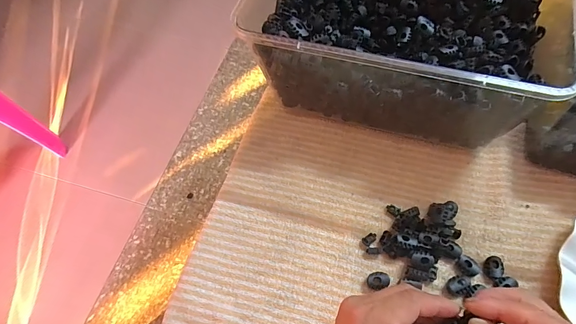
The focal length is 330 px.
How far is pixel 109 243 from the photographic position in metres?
0.899

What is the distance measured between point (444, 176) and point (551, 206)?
115 mm

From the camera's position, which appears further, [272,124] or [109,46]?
[109,46]

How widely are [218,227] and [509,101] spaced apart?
0.315m

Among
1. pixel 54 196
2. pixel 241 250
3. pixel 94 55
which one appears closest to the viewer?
pixel 241 250

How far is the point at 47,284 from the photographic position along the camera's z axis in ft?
2.825

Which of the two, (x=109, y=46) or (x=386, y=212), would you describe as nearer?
(x=386, y=212)

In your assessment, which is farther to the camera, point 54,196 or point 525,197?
point 54,196

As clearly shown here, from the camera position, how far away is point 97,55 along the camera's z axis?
50.23 inches

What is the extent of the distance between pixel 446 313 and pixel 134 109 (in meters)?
1.161

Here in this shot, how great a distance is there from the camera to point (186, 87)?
50.64 inches

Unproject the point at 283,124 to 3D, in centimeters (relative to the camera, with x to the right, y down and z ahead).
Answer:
(-0.4, -4.7, 42.7)

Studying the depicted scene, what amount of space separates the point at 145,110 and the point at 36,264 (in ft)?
1.788

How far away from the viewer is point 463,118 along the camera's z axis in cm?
31.7

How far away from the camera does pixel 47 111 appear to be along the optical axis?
1170 millimetres

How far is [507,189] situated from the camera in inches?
13.55

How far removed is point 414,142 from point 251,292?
0.824ft

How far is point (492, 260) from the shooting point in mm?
314

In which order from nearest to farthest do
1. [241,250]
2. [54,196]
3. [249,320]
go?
[249,320] → [241,250] → [54,196]

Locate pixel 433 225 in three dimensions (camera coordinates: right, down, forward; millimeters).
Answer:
(153, 67, 334)

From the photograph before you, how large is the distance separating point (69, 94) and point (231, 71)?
1.785 ft

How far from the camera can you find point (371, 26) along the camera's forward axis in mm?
394

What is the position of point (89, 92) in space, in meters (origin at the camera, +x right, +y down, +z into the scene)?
(-0.658, -0.231, 1.179)
